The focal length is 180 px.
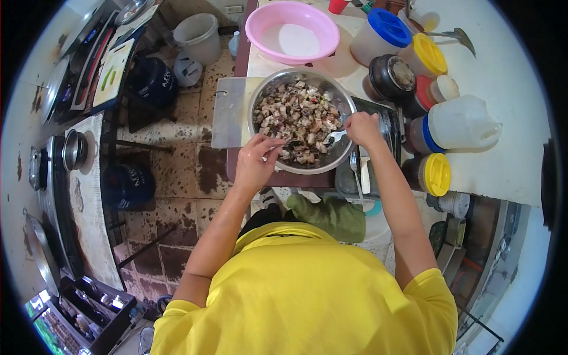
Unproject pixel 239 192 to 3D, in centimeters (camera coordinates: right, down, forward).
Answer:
(-6.8, 1.4, 32.5)

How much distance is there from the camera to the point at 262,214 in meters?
1.175

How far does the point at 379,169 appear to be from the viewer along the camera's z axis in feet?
1.072

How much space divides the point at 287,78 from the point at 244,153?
0.335m

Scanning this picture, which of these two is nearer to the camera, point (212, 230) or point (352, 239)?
point (212, 230)

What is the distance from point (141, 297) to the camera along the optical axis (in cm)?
128.9

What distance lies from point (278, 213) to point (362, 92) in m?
0.900

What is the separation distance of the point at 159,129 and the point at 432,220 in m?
2.740

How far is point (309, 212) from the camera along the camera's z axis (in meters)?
0.507

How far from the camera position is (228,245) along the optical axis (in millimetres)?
318

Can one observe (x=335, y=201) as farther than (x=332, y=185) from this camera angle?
Yes

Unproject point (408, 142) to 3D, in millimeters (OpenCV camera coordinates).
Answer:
(475, -153, 525)

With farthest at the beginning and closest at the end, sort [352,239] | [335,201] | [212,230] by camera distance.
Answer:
[335,201] → [352,239] → [212,230]

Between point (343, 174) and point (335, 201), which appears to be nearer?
point (343, 174)

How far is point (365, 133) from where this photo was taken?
13.41 inches

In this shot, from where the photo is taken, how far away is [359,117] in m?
0.354

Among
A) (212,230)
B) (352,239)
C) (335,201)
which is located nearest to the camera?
(212,230)

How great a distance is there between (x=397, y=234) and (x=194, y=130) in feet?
4.354

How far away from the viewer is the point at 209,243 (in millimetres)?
310

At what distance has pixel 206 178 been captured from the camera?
49.28 inches

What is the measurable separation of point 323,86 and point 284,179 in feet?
1.046

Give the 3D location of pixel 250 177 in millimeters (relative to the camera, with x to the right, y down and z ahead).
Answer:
(-47, -12, 319)

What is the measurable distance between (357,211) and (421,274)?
1.343 ft
